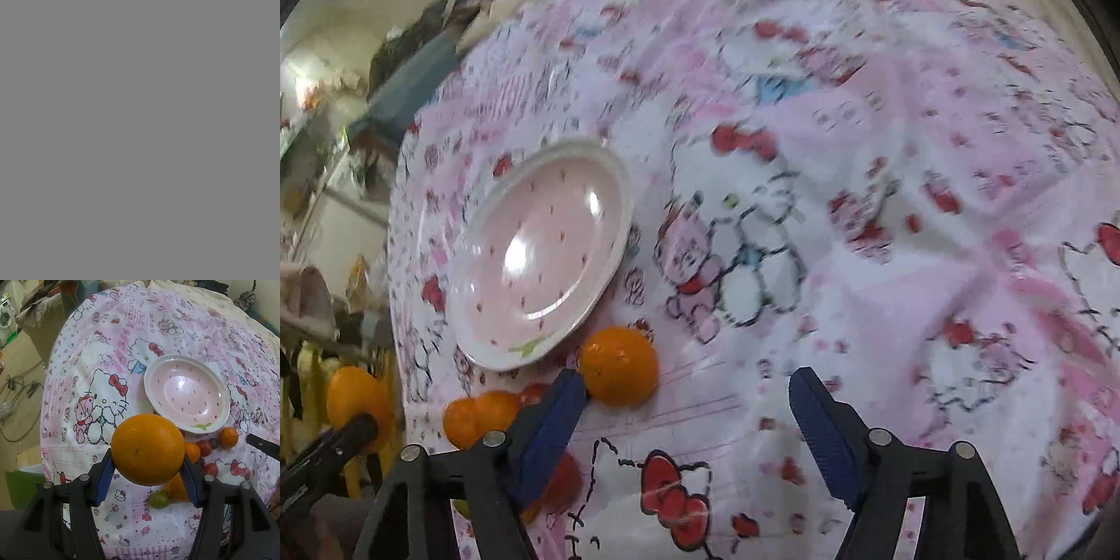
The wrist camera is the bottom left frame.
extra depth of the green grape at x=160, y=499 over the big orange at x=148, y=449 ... 0.075 meters
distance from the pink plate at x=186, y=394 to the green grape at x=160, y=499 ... 0.216 meters
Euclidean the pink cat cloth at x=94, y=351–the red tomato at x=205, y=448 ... 0.297 meters
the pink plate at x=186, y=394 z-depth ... 0.275 meters
